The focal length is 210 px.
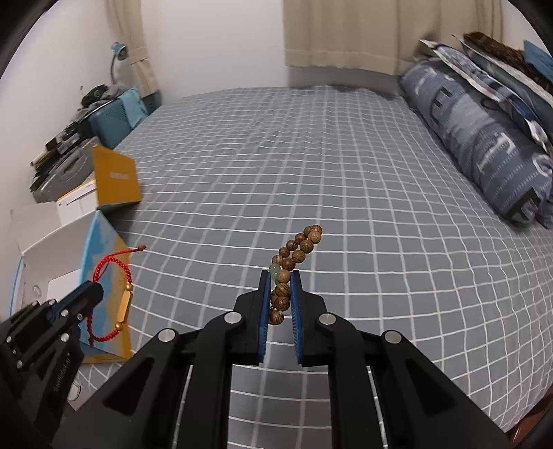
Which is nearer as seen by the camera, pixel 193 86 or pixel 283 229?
pixel 283 229

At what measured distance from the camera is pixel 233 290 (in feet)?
0.966

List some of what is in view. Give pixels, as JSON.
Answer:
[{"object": "brown wooden bead bracelet", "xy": [297, 247]}]

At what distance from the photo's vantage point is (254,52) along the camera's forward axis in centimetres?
83.0

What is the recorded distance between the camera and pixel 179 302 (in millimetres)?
283

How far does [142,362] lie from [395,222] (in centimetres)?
41.6

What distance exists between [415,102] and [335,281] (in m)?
0.928

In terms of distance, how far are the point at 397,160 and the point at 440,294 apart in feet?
1.361

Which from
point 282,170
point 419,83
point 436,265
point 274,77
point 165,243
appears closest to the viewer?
point 436,265

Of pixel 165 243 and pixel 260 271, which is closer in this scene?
pixel 260 271

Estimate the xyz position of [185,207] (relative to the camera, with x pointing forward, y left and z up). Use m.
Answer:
(0.439, 0.217, 0.040)

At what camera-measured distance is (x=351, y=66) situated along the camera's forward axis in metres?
0.722

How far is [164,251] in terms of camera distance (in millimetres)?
350

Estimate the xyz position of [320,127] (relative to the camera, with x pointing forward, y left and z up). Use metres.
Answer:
(0.693, -0.134, 0.344)

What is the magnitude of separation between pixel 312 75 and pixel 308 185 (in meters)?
0.815

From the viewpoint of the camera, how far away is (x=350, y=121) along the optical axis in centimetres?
71.9

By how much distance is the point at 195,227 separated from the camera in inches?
15.40

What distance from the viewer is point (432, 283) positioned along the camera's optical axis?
10.59 inches
